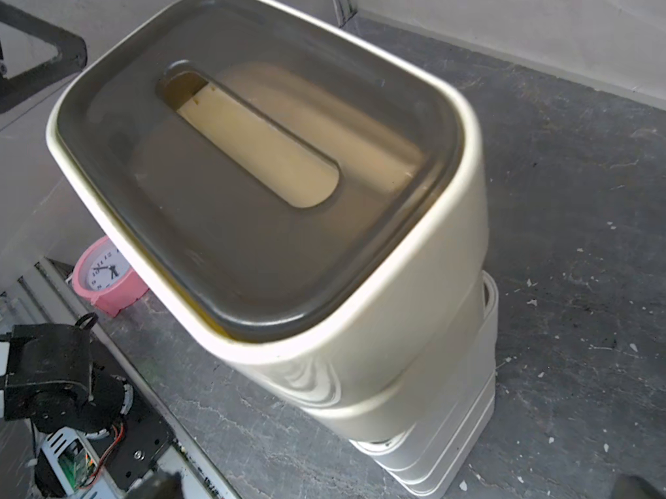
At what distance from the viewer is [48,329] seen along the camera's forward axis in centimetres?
51.6

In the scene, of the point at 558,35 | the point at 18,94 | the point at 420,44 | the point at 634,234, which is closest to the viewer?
the point at 18,94

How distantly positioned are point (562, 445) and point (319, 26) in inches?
16.51

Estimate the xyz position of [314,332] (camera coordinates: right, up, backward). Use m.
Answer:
(-0.004, -0.022, -0.126)

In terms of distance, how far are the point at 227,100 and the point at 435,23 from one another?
2.395 feet

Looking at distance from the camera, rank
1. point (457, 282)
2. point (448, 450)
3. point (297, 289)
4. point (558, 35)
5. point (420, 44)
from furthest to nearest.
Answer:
1. point (420, 44)
2. point (558, 35)
3. point (448, 450)
4. point (457, 282)
5. point (297, 289)

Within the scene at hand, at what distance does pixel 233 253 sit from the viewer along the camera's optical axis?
150mm

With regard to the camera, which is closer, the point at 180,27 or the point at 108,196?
the point at 108,196

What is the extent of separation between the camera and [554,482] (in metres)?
0.395

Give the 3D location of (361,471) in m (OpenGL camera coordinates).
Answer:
(0.033, -0.216, -0.460)

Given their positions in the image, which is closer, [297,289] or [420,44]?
[297,289]

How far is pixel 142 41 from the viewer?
0.727ft

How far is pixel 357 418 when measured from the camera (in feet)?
0.554

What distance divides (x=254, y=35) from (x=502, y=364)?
403 mm

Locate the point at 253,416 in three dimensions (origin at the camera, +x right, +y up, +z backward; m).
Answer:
(-0.087, -0.180, -0.531)

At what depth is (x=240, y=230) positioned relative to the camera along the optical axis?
15.5cm

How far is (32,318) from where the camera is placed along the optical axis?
72.8cm

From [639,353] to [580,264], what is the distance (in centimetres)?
11.5

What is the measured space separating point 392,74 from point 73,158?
0.132 meters

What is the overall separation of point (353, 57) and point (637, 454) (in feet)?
1.430

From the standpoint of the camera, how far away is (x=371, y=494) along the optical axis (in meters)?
0.447

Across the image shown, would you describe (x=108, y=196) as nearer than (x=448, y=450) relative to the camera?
Yes

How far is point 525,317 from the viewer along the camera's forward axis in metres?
0.482
